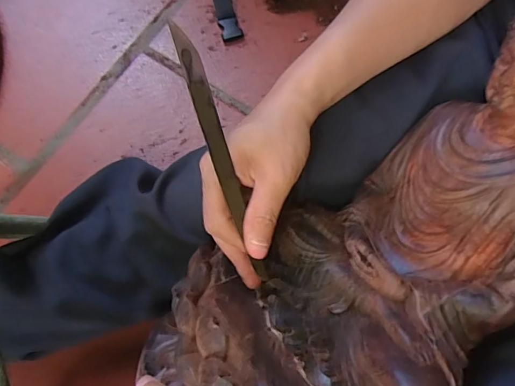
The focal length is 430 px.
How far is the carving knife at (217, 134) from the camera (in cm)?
27.7
